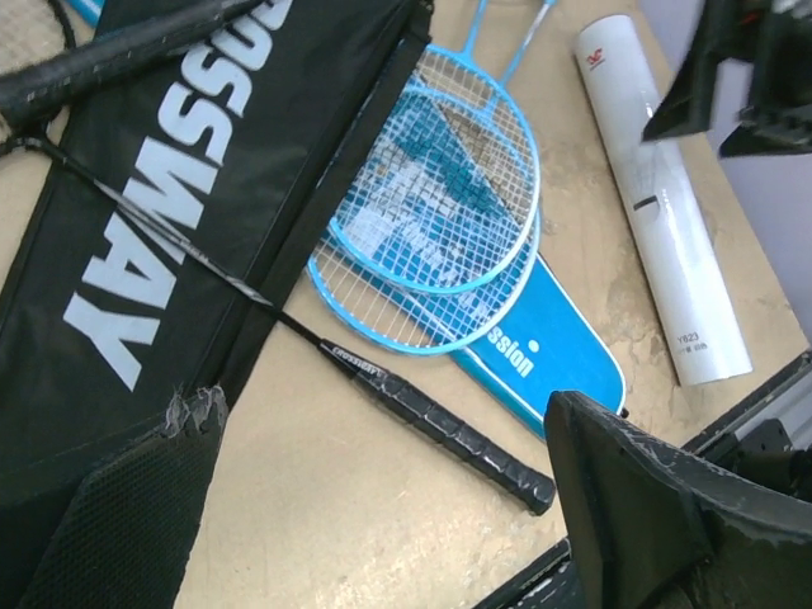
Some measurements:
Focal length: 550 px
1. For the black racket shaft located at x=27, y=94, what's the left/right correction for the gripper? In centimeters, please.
21.6 cm to the left
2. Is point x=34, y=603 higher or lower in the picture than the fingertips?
lower
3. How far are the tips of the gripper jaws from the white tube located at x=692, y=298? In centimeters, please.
approx. 44.9 cm
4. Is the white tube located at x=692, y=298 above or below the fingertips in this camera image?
above
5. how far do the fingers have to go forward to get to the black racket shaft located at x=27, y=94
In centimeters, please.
approx. 21.3 cm
